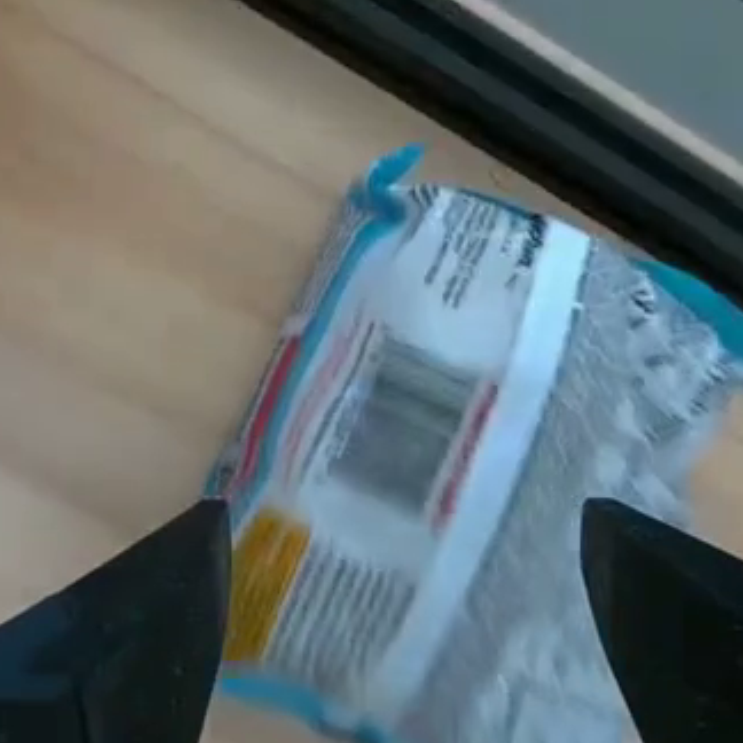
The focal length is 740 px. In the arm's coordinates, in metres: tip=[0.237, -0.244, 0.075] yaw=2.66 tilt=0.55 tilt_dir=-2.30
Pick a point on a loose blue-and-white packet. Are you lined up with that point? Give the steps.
Loose blue-and-white packet: at (466, 462)
Where the gripper would land: (365, 527)
Offset right in the image: about 0.021 m
Offset up in the image: about 0.013 m
Image right, in the arm's axes = (cos(yaw), sin(yaw)) = (cos(2.66), sin(2.66)) = (-0.886, 0.463)
Image up, in the arm's axes = (-sin(yaw), cos(yaw)) = (-0.463, -0.886)
Move = offset right * image right + offset up * image up = 0.021 * (-0.886, 0.463) + 0.013 * (-0.463, -0.886) = (-0.025, -0.002) m
New position = tip + move = (0.237, -0.244) + (-0.025, -0.002) = (0.212, -0.246) m
Distance to move = sqrt((-0.025)^2 + (-0.002)^2) = 0.025 m
Lined up (within 0.02 m)? 0.025 >= 0.02, so no
